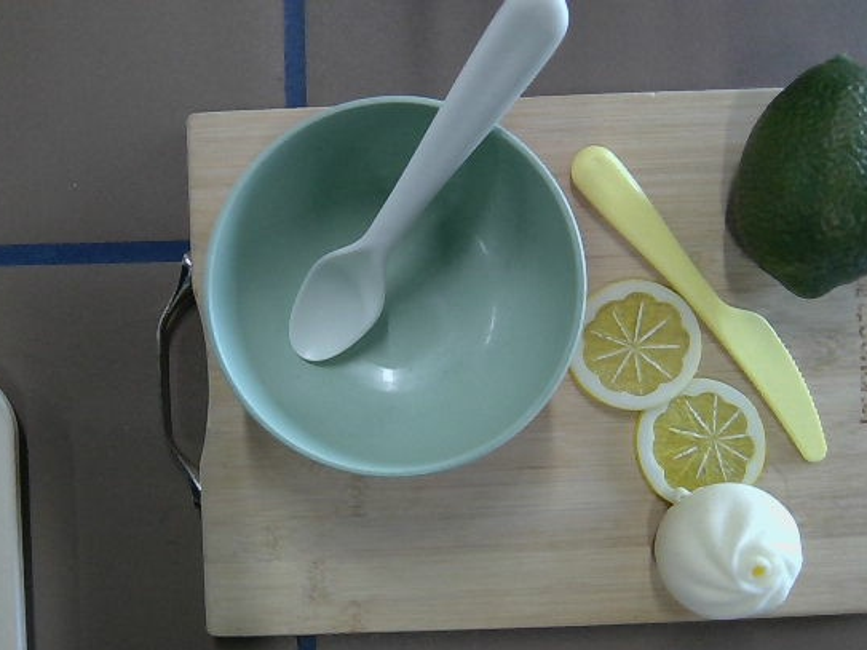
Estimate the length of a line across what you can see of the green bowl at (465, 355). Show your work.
Actual size ≈ 13.6 cm
Opposite edges: (395, 98), (395, 475)
Apparent size = 475 − 98 = 377 px
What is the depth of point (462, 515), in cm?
34.0
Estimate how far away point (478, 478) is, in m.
0.340
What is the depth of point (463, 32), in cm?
34.6
